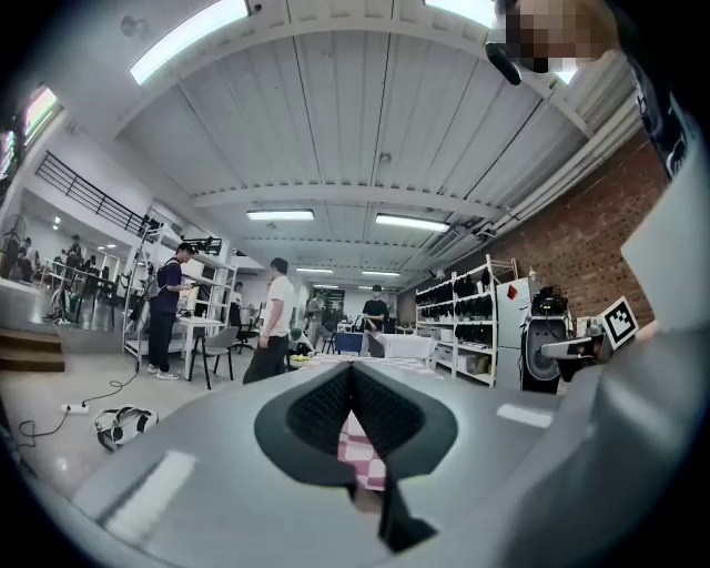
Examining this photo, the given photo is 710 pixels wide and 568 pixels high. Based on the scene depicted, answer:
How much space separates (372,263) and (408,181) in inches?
130.00

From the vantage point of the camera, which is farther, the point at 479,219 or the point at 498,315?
the point at 479,219

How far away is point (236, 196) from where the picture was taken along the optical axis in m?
2.325

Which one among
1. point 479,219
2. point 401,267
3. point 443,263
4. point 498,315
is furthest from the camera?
point 401,267

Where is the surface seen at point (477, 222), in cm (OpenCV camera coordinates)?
(252.5, -113.4, 272.2)

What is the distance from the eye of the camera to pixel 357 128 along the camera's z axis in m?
1.430

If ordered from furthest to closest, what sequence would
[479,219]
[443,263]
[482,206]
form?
[443,263] → [479,219] → [482,206]

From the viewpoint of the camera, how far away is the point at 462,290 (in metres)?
2.736

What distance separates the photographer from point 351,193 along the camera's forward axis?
231.4 centimetres

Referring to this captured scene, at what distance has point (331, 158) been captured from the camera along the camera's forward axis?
185.8cm

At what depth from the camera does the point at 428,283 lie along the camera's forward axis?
4.964 m

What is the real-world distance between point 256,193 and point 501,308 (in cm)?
405.8

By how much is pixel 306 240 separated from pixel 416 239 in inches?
109.45

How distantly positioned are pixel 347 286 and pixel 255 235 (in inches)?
125.24

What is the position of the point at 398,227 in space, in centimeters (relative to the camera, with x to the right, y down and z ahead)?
(106.4, -112.1, 343.2)

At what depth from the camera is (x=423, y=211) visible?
108.39 inches

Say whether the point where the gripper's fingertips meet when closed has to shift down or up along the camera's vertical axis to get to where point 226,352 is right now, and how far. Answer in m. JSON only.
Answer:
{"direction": "down", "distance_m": 0.899}

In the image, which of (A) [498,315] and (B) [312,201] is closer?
(A) [498,315]

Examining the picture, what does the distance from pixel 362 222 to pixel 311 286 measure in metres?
2.958

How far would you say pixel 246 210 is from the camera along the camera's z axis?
294.2 centimetres

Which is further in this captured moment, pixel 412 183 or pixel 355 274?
pixel 355 274

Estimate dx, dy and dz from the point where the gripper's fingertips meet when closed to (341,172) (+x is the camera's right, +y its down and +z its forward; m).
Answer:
(-0.124, -1.553, 1.982)

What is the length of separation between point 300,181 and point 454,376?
429.0 cm

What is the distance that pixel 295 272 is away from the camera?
5.285 meters

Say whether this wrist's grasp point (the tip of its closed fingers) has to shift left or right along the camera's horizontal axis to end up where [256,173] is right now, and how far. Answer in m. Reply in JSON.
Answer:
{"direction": "left", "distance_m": 1.388}

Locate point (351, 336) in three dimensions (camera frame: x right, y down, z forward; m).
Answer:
(0.038, 1.358, 3.846)

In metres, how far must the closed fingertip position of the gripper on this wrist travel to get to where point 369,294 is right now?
5.462
